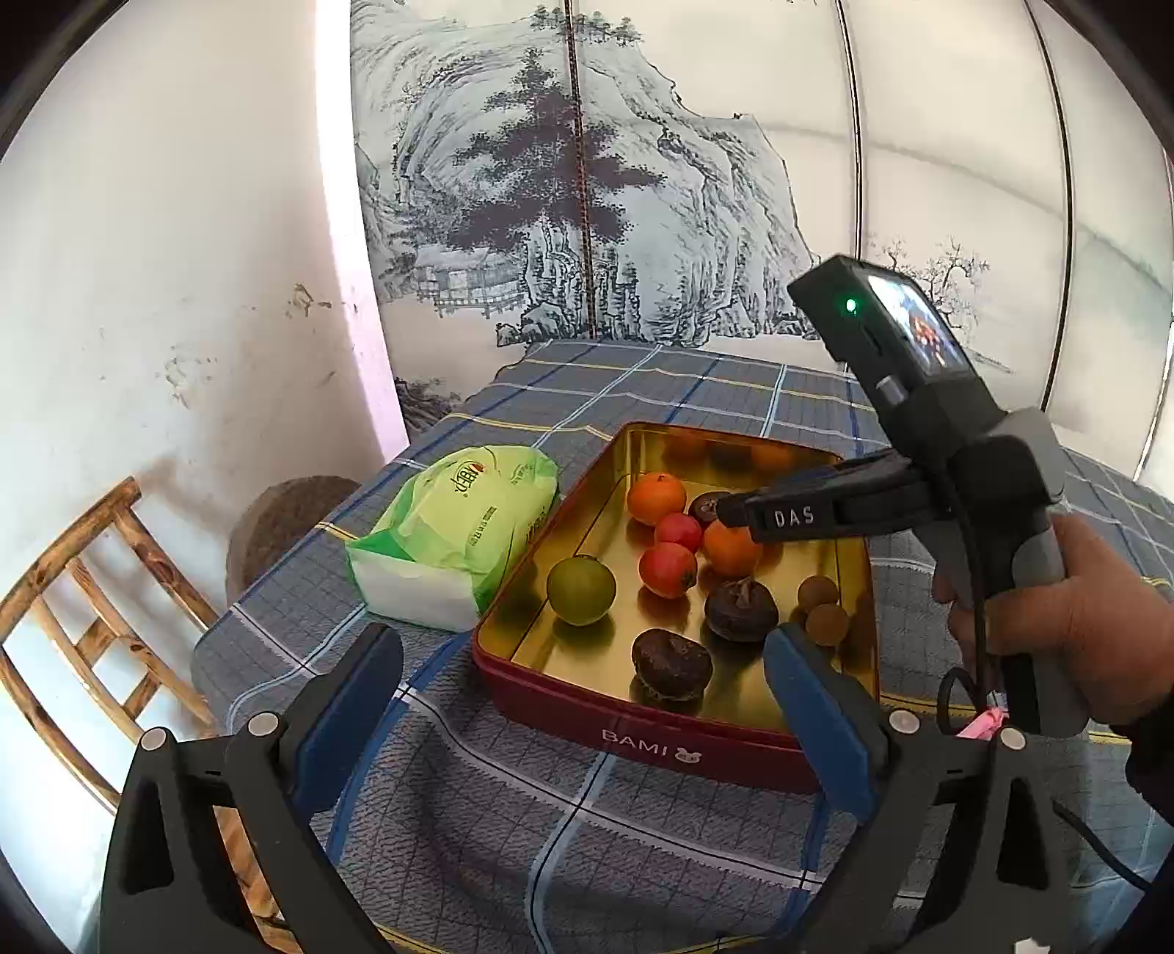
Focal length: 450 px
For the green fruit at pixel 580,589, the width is 0.04 m.
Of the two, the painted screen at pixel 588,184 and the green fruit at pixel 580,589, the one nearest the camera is the green fruit.
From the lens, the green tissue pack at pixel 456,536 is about 0.23 m away.
